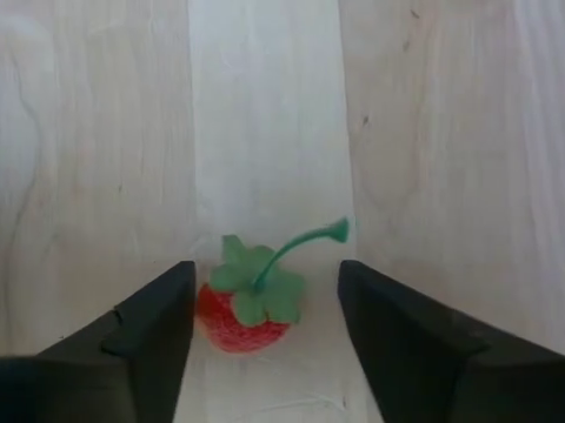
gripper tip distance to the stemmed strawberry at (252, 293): 0.9 centimetres
